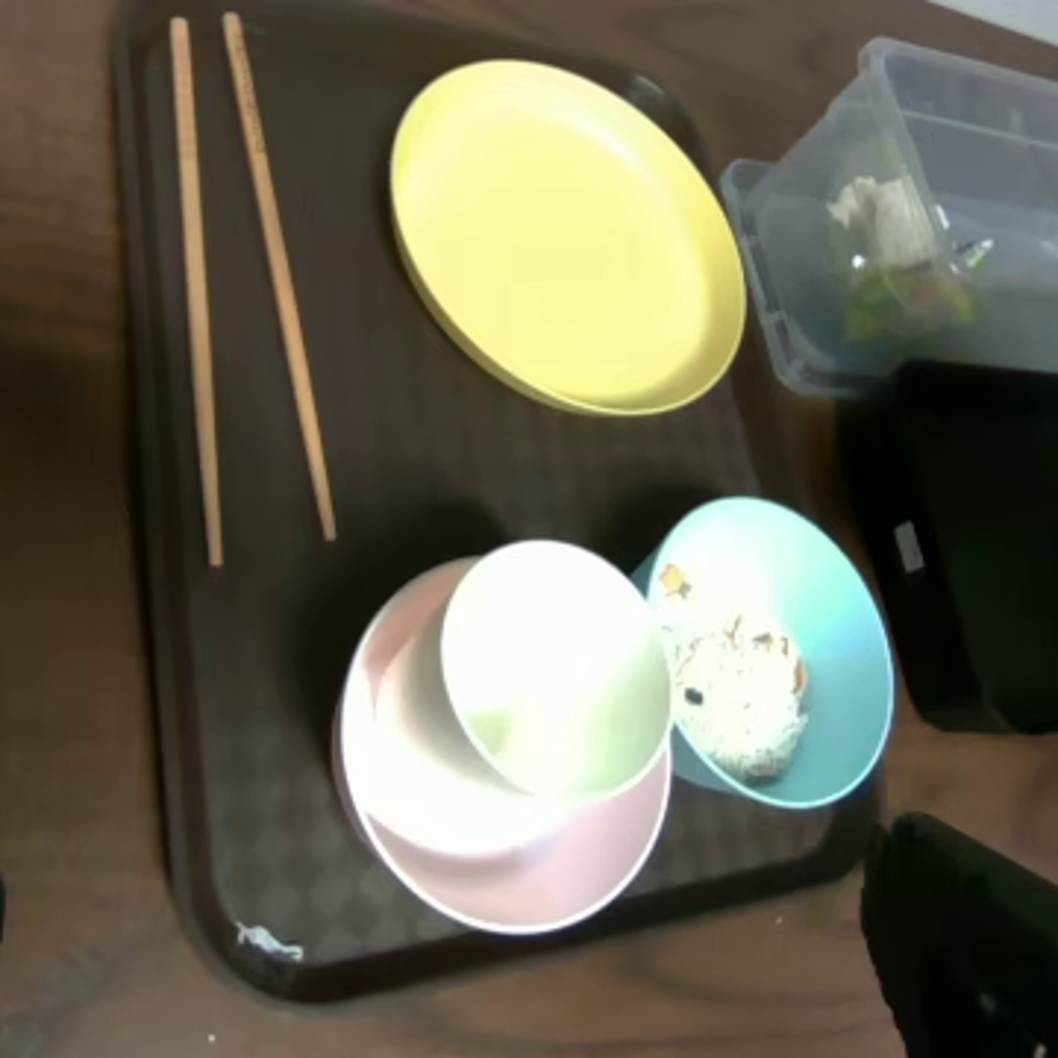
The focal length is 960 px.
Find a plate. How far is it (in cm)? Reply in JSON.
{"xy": [565, 230], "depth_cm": 45.1}
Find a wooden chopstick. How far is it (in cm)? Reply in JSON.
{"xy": [289, 324], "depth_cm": 37.4}
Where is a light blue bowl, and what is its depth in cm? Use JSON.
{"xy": [747, 548], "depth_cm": 40.8}
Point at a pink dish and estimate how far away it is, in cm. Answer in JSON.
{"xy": [524, 886], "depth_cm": 30.9}
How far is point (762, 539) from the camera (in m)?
0.407
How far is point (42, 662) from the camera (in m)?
0.303
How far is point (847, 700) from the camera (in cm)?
39.7
